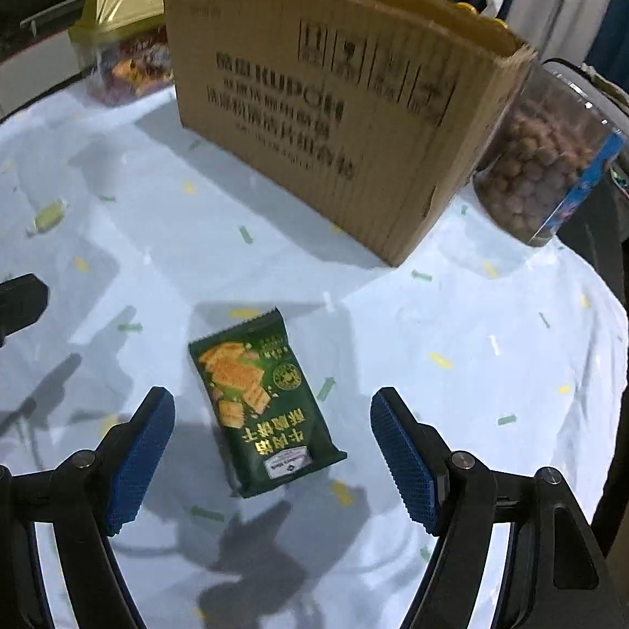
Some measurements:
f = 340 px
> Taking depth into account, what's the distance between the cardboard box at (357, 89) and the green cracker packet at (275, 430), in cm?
16.5 cm
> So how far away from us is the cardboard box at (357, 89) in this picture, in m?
0.134 m
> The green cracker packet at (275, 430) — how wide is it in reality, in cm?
4.7 cm
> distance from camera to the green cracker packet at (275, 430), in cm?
14.9 cm
